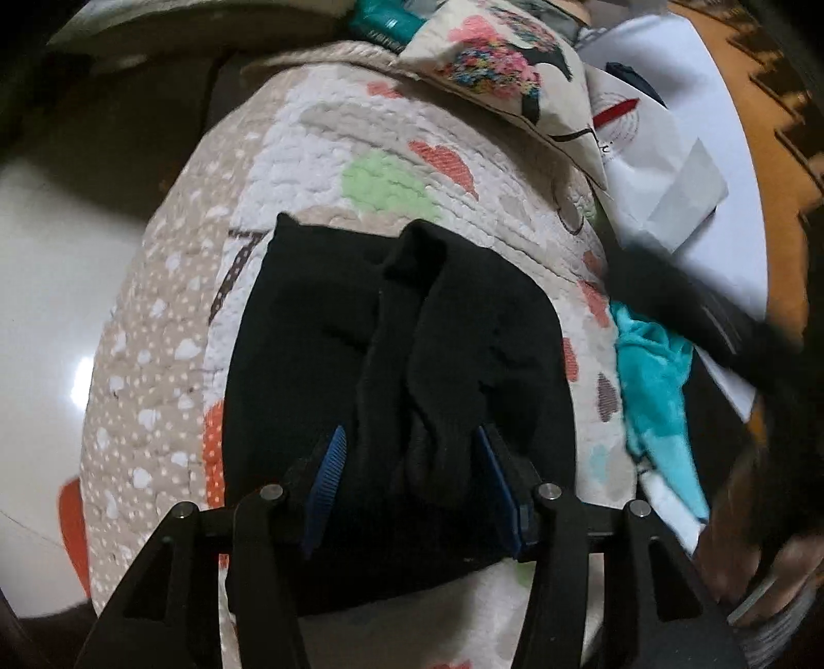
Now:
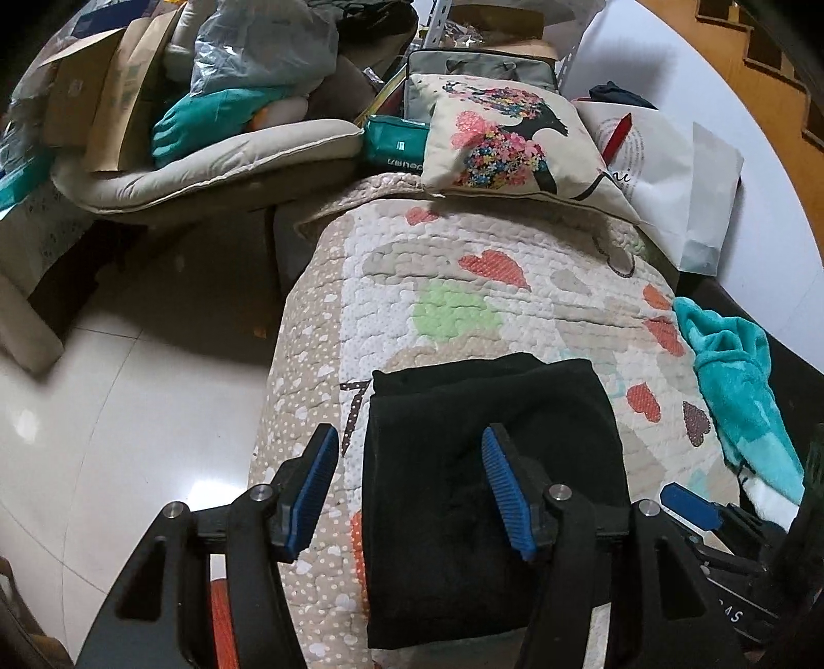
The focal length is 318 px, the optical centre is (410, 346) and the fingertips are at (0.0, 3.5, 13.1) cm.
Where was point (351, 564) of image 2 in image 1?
[200, 482]
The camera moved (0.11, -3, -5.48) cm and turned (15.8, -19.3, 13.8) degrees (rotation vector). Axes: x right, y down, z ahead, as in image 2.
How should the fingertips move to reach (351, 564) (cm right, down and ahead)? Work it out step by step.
In image 1: (200, 482)
Lens distortion: too large to triangulate
Depth ≈ 16.2 cm
Right of the camera ≈ -3.7 cm
Down from the camera ≈ 13.6 cm
Offset = (right, down, depth) - fingertips = (-3.7, 13.6, 16.2) - (0.0, 3.5, 13.1) = (-3.7, 10.1, 3.1) cm
Between the fingers? no
